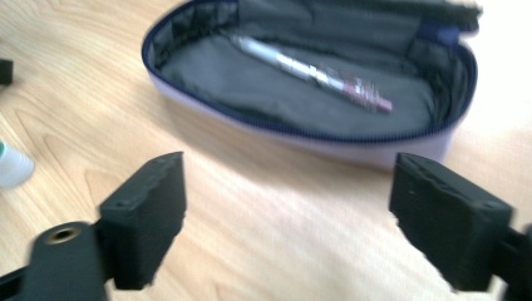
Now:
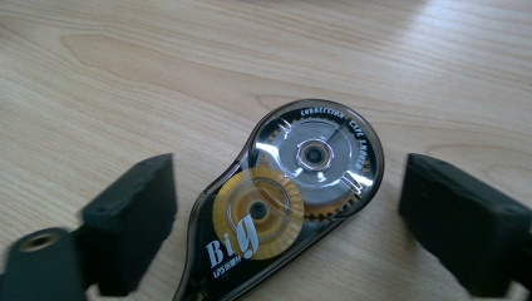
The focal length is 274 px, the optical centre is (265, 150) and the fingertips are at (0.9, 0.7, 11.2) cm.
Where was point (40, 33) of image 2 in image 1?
[72, 161]
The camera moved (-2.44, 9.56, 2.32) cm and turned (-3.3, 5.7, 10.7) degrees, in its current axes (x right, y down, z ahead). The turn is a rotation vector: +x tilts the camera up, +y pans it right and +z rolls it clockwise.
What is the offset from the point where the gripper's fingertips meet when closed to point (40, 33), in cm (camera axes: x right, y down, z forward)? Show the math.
Match in image 1: (72, 161)
Lens distortion: small
With the camera's turn undone = (72, 161) rotated by (3.3, -5.7, -10.7) degrees = (34, 187)
Disparity in y = 187 - 33 = 154 px
Pixels from centre = 187 - 150 = 37 px
Depth = (focal length · move down - pixels from centre · move ahead) / disparity = (274 · 9.56 - 37 · 2.32) / 154 = (2619.44 - 85.84) / 154 = 2533.6 / 154 = 16.5 cm
Right of the camera ≈ -13.7 cm
Down from the camera ≈ -7.1 cm
From the fingertips = (right, down, depth) - fingertips = (-13.7, -7.1, 16.5) - (0.9, 0.7, 11.2) = (-14.6, -7.8, 5.3) cm
Is that point where the fingertips would close? no
